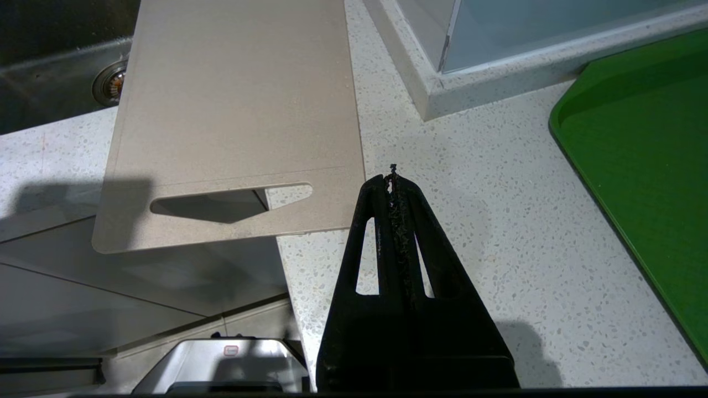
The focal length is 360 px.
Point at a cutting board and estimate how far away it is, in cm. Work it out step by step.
Position in the image: (237, 120)
Edges: (115, 126), (358, 126)
Size in the image = 358 - 115 = 243 px
Actual size ≈ 25.8 cm
Depth = focal length × actual size / size in the image = 360 × 25.8 / 243 = 38.2 cm
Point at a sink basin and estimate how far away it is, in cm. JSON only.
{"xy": [67, 36], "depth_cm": 65.5}
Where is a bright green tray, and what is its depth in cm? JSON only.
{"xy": [630, 112], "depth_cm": 38.0}
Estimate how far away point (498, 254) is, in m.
0.320
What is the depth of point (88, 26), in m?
0.651
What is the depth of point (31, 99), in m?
0.641
